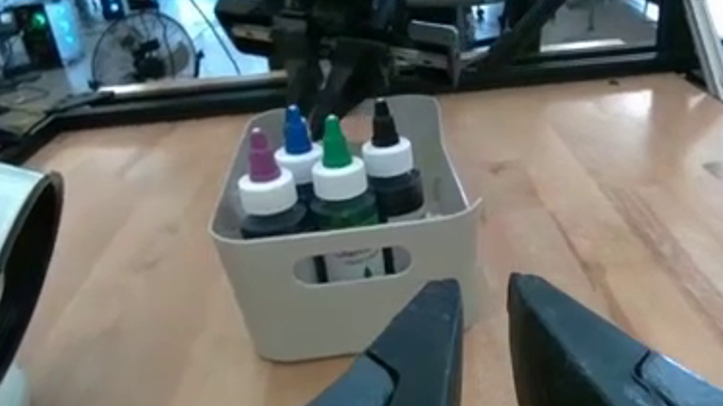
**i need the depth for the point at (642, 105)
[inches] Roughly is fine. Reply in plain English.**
Relative to the camera, the point at (642, 105) sits at a depth of 25 inches.

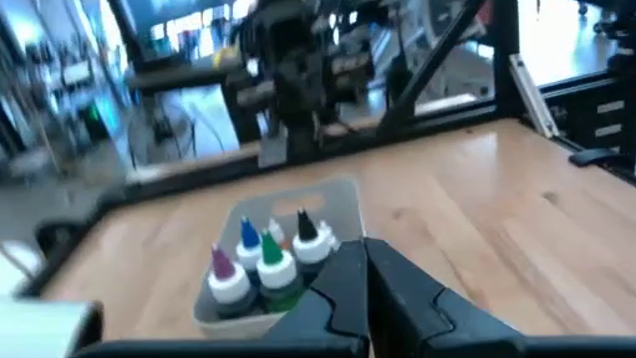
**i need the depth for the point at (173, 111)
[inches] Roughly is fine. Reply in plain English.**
Relative to the camera, the point at (173, 111) sits at a depth of 132 inches.

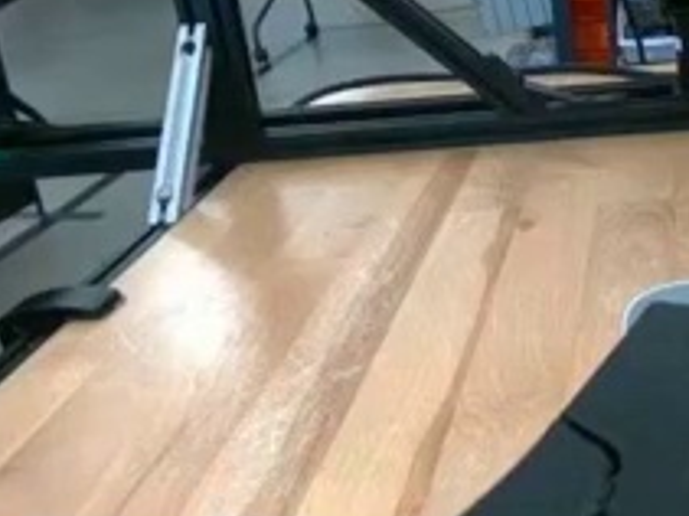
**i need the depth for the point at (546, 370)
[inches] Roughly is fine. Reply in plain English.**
Relative to the camera, the point at (546, 370) sits at a depth of 18 inches.

